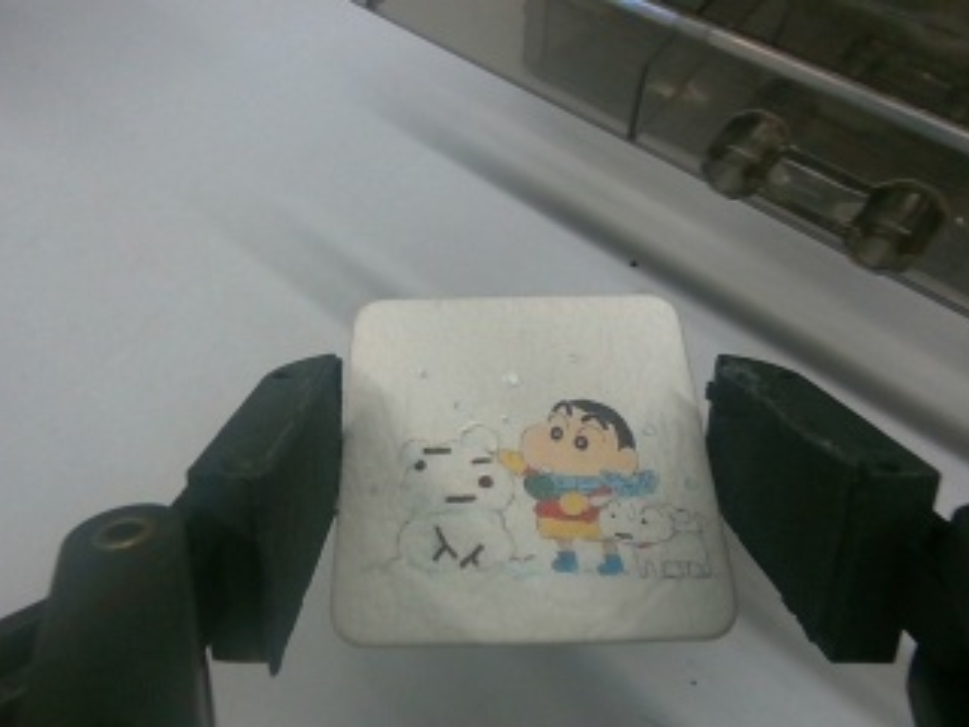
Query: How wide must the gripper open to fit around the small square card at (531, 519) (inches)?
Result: 1.9 in
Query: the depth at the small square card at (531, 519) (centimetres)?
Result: 8.4 cm
